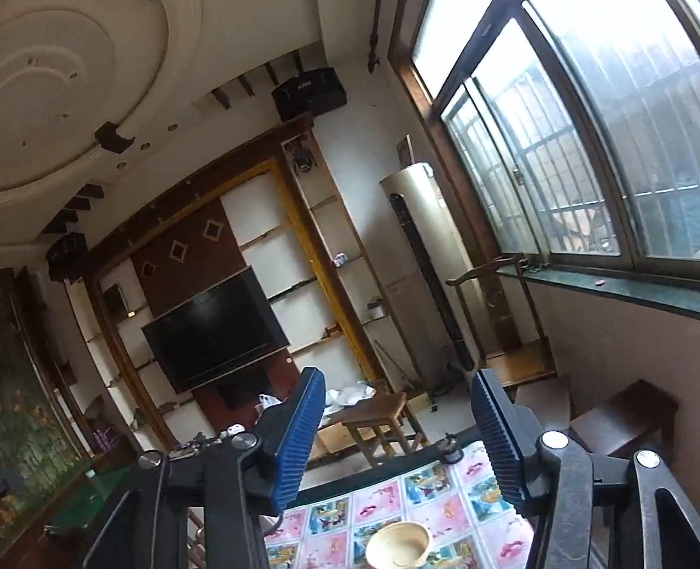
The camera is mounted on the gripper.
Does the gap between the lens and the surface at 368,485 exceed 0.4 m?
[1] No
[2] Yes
[2] Yes

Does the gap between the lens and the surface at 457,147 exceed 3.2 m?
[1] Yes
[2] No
[2] No

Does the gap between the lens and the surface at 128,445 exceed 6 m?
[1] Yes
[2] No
[2] No

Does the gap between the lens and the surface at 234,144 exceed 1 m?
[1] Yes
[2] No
[1] Yes

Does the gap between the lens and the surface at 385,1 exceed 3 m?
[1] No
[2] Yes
[1] No

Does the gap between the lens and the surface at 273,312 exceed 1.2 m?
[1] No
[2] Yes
[2] Yes

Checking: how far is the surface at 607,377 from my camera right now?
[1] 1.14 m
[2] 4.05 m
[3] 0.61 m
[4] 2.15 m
[1] 1.14 m

